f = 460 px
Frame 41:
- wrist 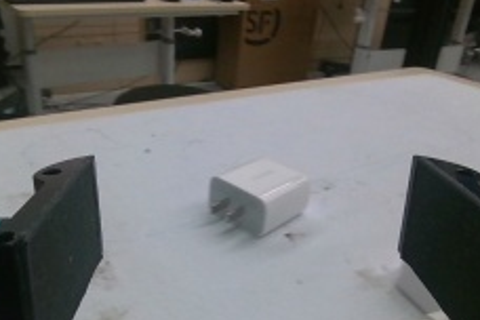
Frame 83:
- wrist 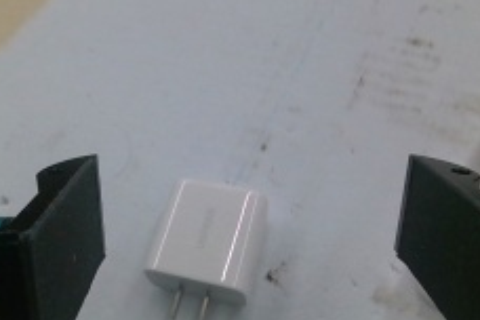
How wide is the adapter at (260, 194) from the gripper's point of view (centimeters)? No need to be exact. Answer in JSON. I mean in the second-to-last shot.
{"value_cm": 6}
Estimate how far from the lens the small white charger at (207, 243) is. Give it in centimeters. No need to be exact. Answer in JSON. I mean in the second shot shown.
{"value_cm": 20}
